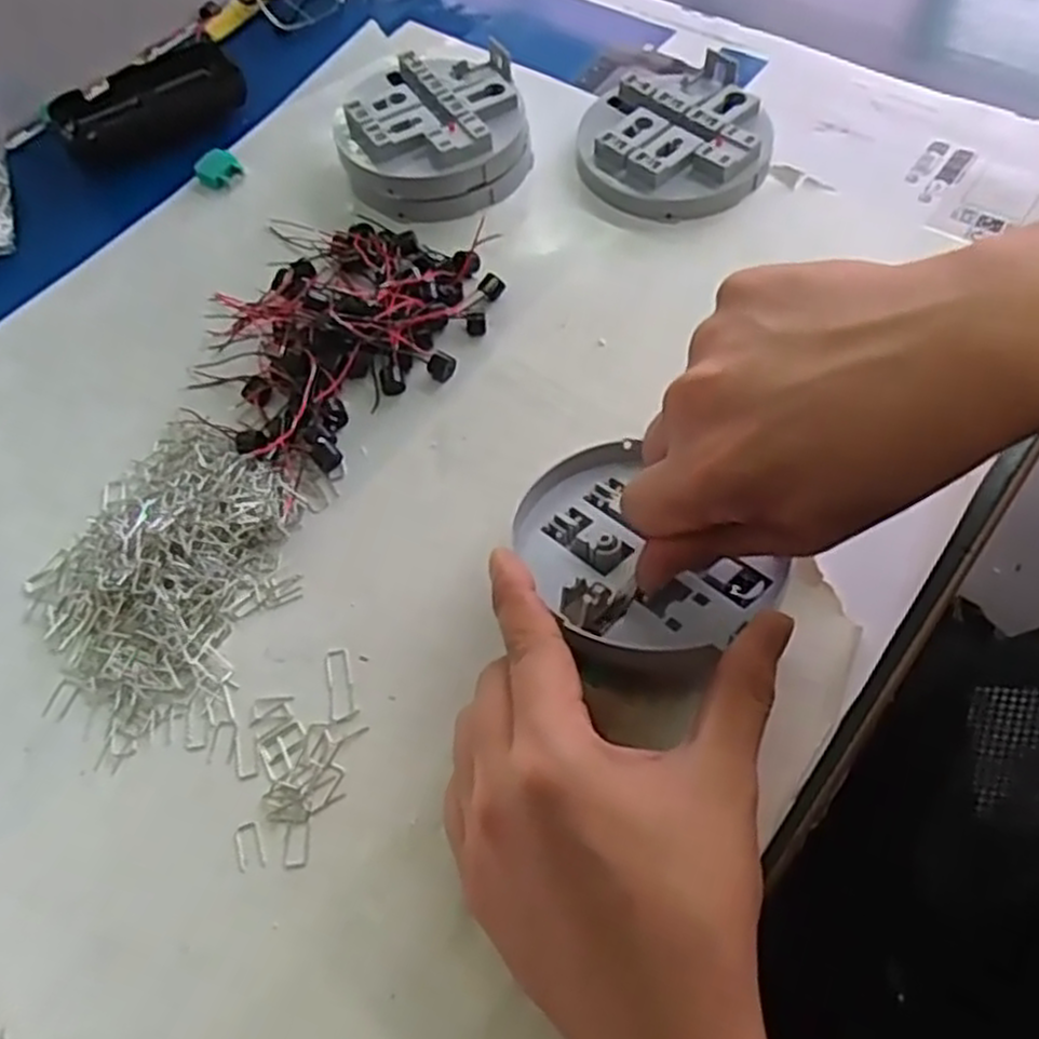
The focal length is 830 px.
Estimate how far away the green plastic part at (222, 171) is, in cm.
47.8
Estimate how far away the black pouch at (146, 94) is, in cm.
50.2
